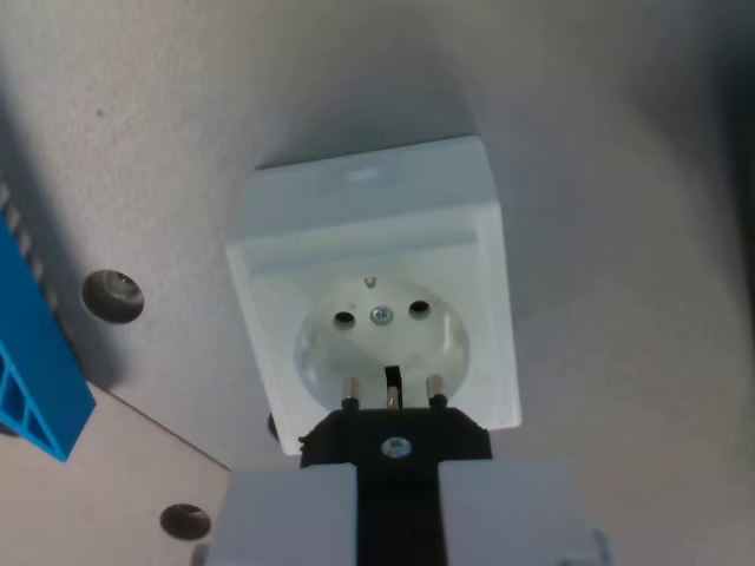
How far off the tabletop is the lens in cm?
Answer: roughly 18.6 cm
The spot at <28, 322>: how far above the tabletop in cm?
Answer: roughly 1.9 cm
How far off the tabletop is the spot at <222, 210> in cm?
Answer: roughly 0.0 cm
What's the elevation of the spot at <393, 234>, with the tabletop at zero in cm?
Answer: roughly 4.6 cm
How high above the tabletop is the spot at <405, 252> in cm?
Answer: roughly 4.8 cm
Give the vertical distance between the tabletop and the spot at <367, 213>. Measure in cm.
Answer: roughly 4.0 cm
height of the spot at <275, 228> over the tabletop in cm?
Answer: roughly 4.1 cm
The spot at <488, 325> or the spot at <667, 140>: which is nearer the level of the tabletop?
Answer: the spot at <667, 140>
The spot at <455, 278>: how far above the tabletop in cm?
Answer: roughly 4.8 cm
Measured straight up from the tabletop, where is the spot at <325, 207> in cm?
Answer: roughly 3.4 cm
